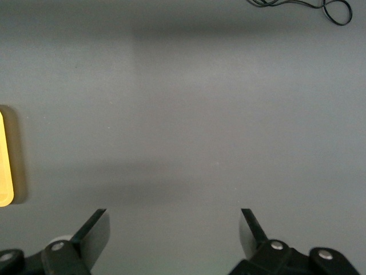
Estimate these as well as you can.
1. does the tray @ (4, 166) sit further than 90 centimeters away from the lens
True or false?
False.
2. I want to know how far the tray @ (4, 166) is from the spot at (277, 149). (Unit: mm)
691 millimeters.
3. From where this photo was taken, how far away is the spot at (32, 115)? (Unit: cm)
54.5 centimeters.
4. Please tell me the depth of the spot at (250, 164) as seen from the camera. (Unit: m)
0.568 meters.
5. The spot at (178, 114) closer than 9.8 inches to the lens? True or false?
False.
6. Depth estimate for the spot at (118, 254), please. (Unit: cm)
61.3 centimeters.
